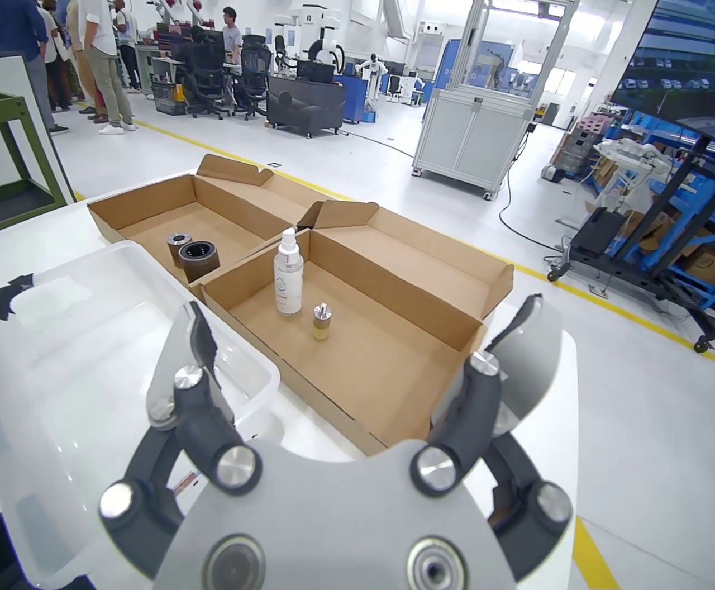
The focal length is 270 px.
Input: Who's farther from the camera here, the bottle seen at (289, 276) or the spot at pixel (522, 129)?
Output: the spot at pixel (522, 129)
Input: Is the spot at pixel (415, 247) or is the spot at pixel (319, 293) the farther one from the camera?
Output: the spot at pixel (415, 247)
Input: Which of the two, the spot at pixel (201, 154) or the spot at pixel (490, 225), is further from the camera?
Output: the spot at pixel (201, 154)
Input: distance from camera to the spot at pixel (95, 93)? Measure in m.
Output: 2.61 m
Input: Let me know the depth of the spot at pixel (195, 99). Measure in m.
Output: 3.61 m
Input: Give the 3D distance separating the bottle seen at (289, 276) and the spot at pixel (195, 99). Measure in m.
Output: 4.62 m
